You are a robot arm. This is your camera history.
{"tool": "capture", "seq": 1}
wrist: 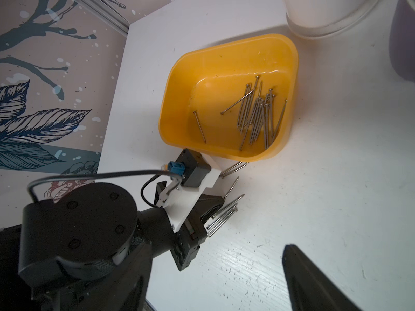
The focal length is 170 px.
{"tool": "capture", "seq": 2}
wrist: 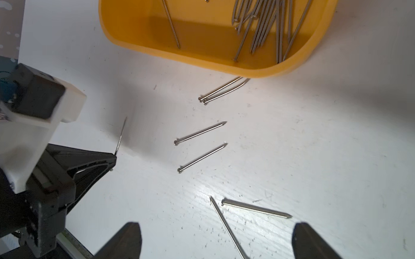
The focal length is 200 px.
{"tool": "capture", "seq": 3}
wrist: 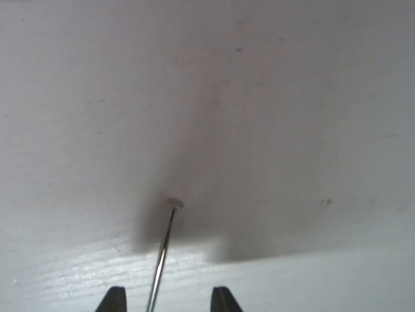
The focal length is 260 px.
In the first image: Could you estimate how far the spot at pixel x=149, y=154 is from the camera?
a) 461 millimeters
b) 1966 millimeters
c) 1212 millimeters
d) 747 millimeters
a
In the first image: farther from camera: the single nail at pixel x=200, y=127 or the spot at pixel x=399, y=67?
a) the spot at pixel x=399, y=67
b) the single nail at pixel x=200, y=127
b
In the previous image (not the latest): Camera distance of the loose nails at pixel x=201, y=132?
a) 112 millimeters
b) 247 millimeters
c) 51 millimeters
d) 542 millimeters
b
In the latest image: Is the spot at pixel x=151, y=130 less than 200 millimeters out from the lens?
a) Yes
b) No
a
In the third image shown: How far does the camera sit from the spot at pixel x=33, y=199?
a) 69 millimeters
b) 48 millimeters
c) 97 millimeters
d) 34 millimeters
c
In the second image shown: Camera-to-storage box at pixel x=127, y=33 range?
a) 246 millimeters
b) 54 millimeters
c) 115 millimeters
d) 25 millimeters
a
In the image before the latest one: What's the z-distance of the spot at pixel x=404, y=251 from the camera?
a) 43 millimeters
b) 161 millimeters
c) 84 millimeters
b
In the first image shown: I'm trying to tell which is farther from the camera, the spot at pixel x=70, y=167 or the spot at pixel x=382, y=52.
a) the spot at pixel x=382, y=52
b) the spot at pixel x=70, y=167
b
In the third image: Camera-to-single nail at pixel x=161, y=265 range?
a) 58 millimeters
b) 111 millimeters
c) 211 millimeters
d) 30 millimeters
b
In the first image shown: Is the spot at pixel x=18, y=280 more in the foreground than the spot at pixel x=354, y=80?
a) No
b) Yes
b
